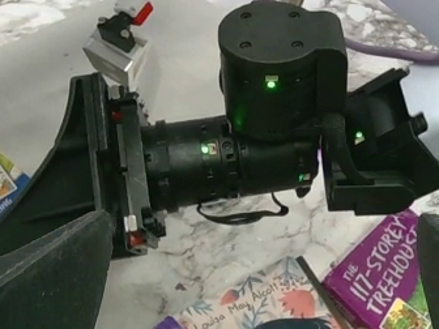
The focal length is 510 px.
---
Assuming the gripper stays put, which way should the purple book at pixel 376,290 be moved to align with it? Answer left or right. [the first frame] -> Left
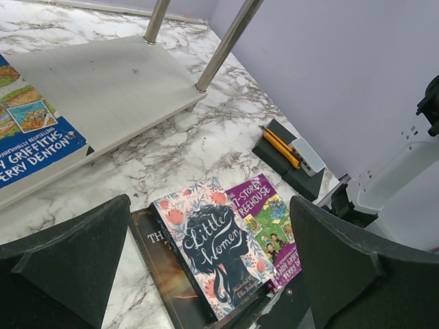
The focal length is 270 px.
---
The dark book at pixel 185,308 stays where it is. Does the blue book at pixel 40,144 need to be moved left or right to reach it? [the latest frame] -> Right
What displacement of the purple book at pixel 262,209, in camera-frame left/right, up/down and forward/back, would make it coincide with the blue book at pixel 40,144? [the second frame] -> Left by 29.0 cm, then up by 11.0 cm, then back by 23.3 cm
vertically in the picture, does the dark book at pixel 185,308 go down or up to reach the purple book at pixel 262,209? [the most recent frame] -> Up
